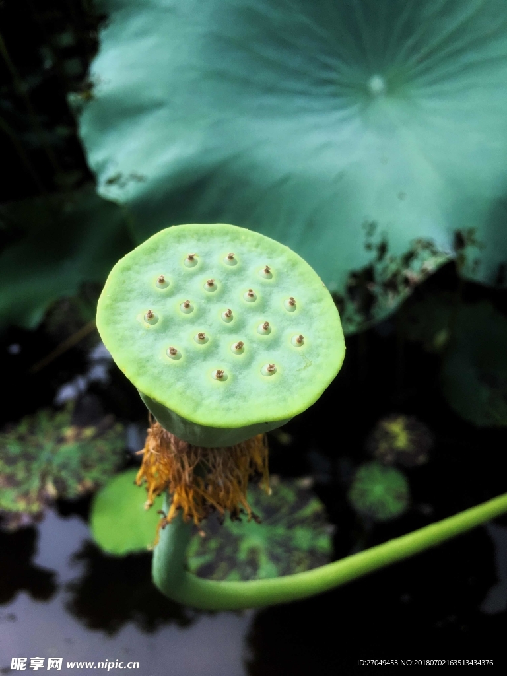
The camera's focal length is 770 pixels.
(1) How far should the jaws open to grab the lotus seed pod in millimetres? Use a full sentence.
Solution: Measured across, the lotus seed pod comes to 75 millimeters.
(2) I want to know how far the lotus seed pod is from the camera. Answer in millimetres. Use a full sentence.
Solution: Along the camera's viewing axis, the lotus seed pod is 237 millimeters out.
